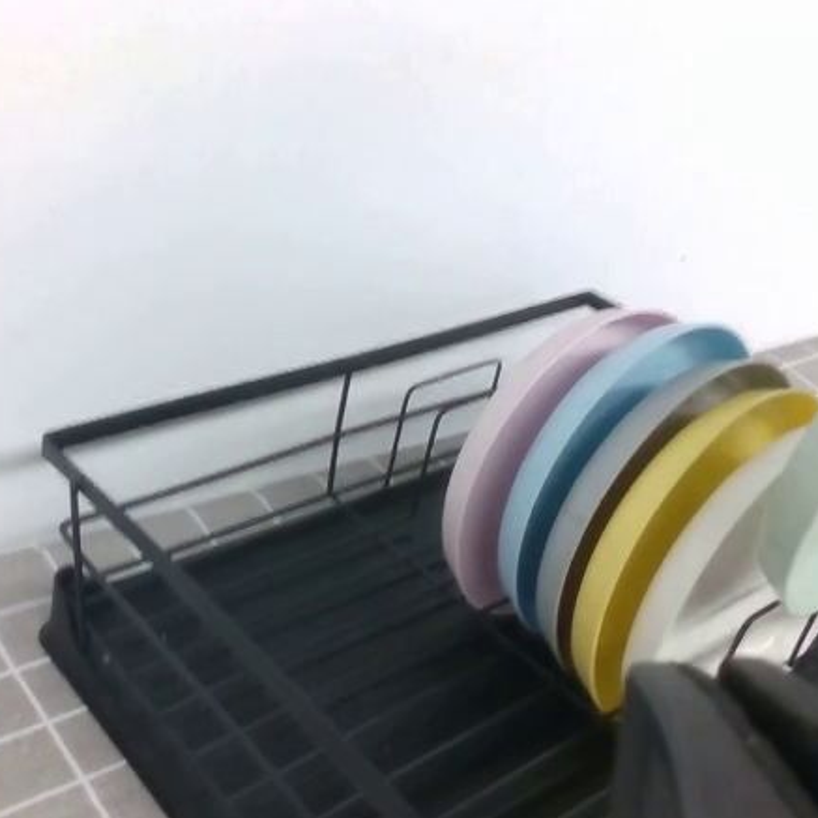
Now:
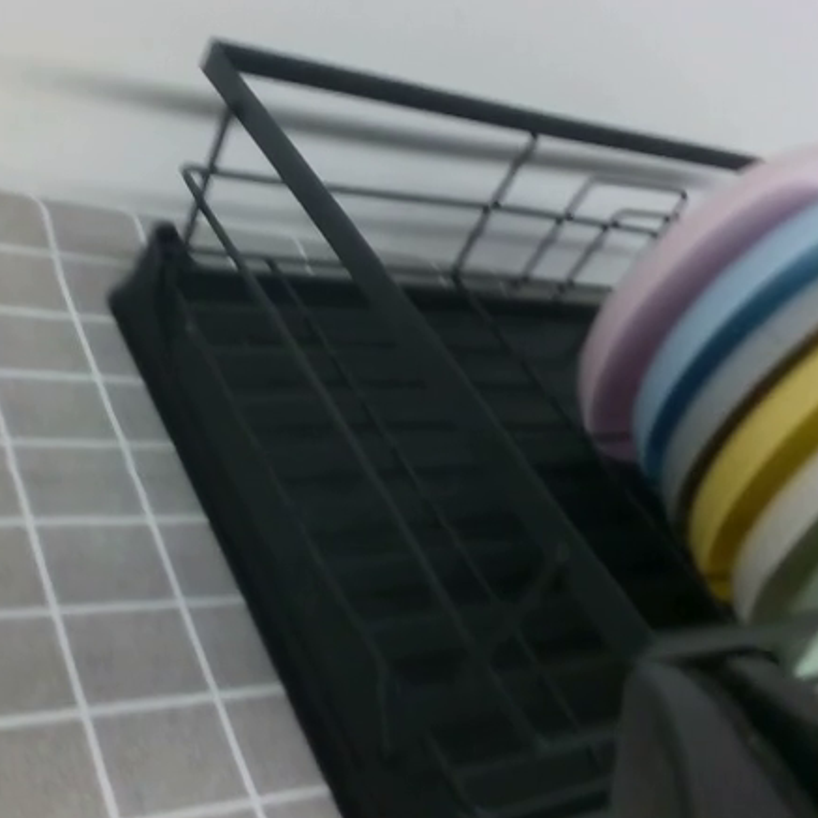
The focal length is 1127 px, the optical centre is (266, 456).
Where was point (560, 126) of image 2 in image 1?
[365, 358]
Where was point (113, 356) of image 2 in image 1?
[55, 694]
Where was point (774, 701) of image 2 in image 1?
on the gripper
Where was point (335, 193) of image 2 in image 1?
[205, 466]
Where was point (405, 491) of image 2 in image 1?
[331, 725]
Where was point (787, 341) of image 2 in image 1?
[582, 516]
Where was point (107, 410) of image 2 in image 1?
[62, 750]
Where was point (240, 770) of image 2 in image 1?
out of view
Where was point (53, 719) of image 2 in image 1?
out of view
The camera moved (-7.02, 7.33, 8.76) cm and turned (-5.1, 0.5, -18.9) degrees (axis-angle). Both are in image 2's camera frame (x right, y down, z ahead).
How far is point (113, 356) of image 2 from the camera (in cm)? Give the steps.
In image 1: (55, 694)
Lens distortion: small
Corrected for the turn = (55, 694) rotated by (5.1, -0.5, 18.9) degrees = (-1, 512)
Disparity in y = 512 − 356 = 156 px
Pixels from centre = 512 − 456 = 56 px
Depth = (focal length × move down − pixels from centre × move ahead) ÷ disparity = (1127 × 7.33 − 56 × 8.76) ÷ 156 = (8260.91 − 490.56) ÷ 156 = 7770.35 ÷ 156 = 49.8 cm
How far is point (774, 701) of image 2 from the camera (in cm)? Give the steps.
In image 1: it moves with the camera, so can't triangulate
Estimated depth ≈ 9.9 cm
